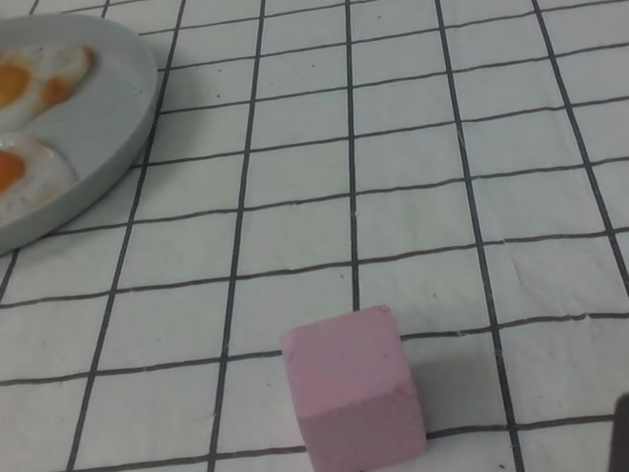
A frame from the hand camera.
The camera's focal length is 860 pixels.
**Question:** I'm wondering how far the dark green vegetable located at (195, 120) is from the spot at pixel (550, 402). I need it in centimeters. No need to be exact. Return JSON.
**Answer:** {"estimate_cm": null}

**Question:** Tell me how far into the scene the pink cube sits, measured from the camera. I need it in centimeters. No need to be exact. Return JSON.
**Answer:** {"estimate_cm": 24}

